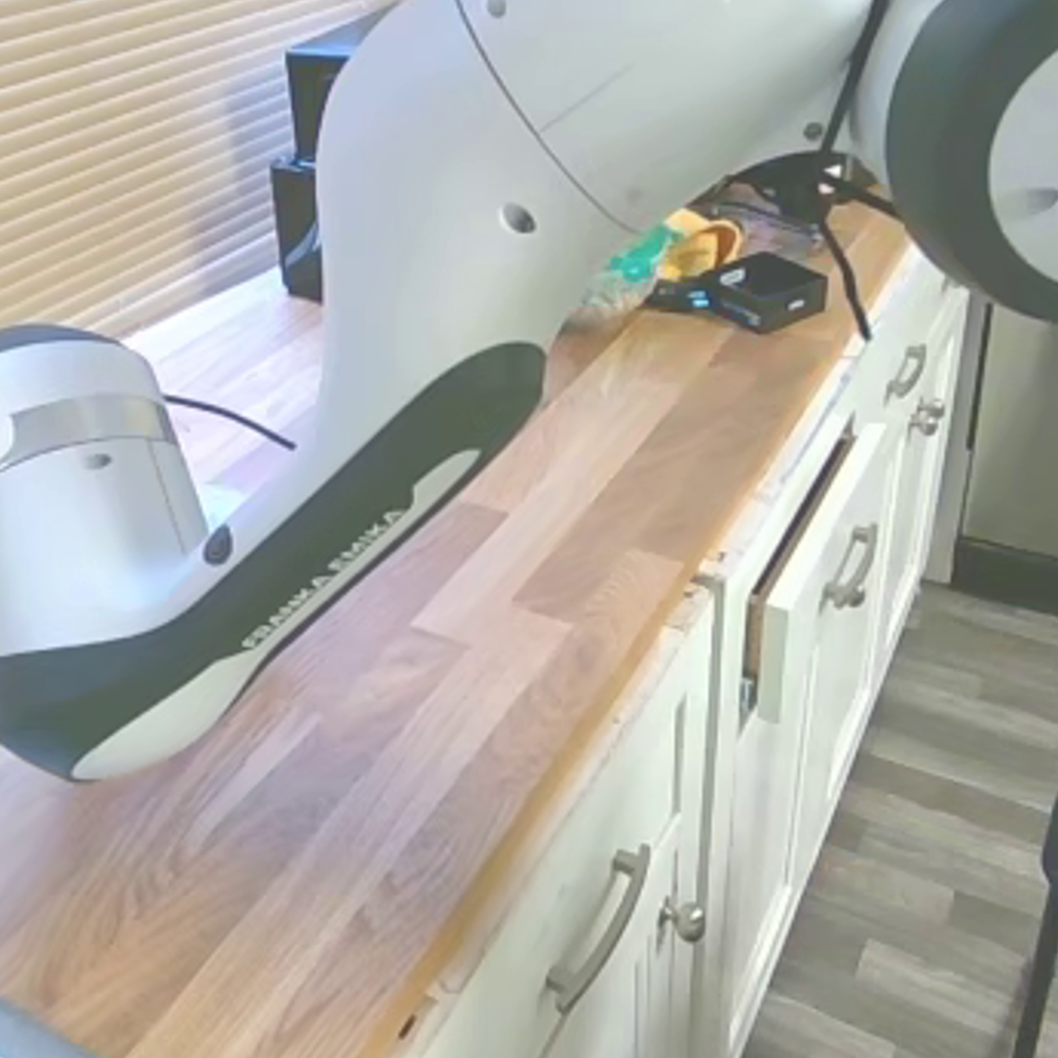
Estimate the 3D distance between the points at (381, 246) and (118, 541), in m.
0.166
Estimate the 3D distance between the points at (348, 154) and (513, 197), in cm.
5.6
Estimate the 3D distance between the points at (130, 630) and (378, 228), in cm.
17.4
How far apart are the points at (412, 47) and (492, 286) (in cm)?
7.6
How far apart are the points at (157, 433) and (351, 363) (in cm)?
14.0
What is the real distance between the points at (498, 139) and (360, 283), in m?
0.064
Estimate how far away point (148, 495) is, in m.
0.468
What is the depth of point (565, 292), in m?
0.393
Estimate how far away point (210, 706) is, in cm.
45.0
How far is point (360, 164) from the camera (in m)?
0.373
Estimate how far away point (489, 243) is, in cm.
36.5
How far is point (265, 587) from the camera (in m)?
0.406
